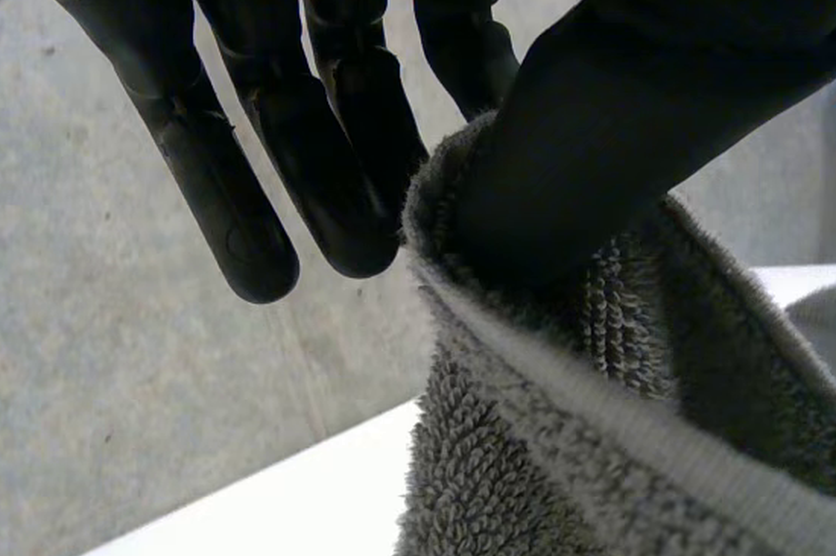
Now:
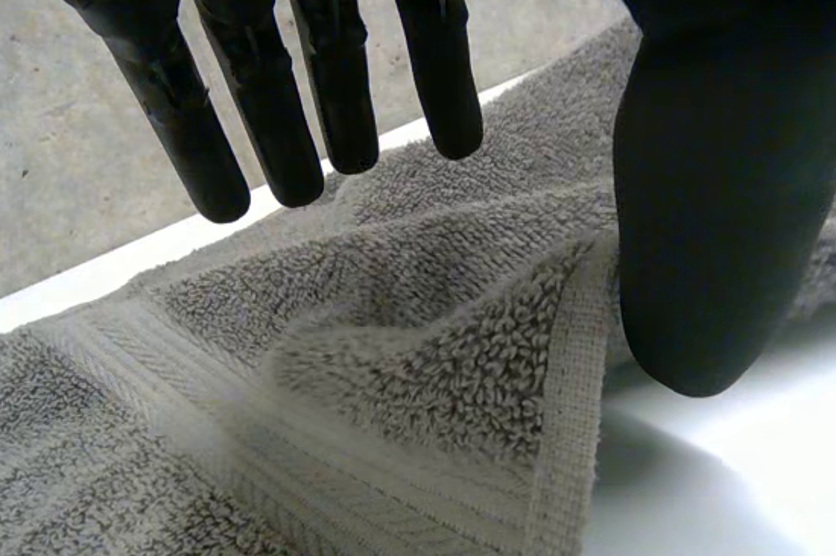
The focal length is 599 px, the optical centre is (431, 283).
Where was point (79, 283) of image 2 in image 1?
out of view
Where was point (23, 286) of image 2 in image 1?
[87, 549]
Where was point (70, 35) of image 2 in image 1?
[168, 314]
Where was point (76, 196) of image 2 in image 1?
[150, 459]
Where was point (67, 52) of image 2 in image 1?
[163, 329]
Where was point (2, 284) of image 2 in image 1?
[67, 548]
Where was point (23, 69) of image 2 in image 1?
[123, 345]
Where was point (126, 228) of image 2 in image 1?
[191, 488]
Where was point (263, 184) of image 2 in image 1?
[322, 440]
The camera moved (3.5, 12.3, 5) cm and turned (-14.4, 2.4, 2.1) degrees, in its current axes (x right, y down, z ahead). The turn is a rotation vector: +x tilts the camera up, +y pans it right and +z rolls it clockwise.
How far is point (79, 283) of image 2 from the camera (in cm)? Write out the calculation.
Same point in image 1: out of view, so can't triangulate
Depth by eye ≈ 54.0 cm
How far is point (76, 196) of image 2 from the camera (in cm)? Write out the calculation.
Same point in image 1: (150, 459)
Lens distortion: small
Corrected for the turn = (150, 459) rotated by (14.4, -2.4, -2.1) degrees = (135, 316)
Shift in y = 316 - 196 = 120 px
Pixels from centre = 316 - 283 = 33 px
Depth = (focal length * move down - pixels from centre * move ahead) / shift = (599 * 12.3 - 33 * 5) / 120 = (7367.7 - 165) / 120 = 7202.7 / 120 = 60.0 cm
